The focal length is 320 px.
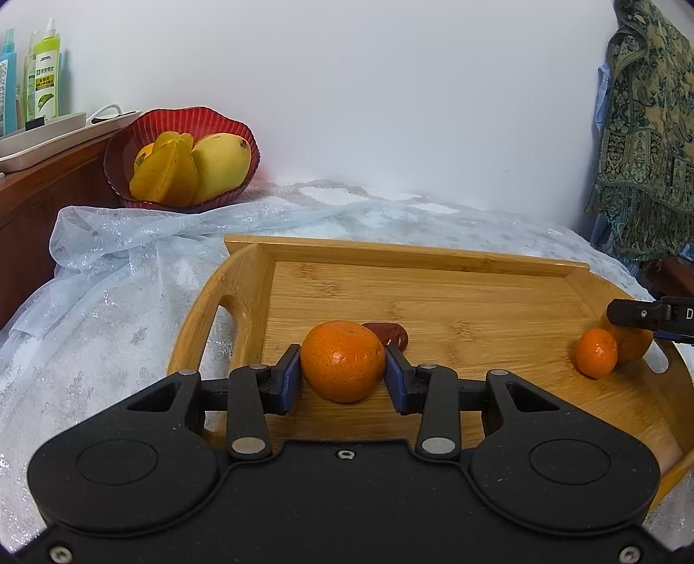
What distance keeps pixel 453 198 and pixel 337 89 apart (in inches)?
11.87

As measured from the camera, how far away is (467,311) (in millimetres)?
232

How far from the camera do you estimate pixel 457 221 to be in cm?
43.1

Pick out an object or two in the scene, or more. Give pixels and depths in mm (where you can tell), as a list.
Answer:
- small orange tangerine (343, 359): 129 mm
- wooden tray (433, 264): 274 mm
- red bowl (182, 130)
- dark red jujube (390, 334): 179 mm
- wooden cabinet (39, 204)

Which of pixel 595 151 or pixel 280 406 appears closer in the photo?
pixel 280 406

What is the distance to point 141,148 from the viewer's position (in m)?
0.365

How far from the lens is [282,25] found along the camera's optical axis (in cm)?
40.6

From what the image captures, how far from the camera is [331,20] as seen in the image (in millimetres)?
408

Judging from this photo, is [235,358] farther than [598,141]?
No

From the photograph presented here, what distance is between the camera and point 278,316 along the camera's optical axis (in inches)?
8.09

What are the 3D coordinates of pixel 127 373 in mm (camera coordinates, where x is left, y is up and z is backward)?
(130, -60, -155)

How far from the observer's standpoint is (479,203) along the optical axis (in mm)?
607

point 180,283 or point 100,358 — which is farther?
point 180,283

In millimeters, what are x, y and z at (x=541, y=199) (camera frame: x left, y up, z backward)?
(-433, 162, -608)

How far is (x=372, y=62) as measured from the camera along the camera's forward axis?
0.454 m

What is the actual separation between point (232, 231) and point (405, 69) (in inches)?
15.96

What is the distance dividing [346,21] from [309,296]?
1.527 feet
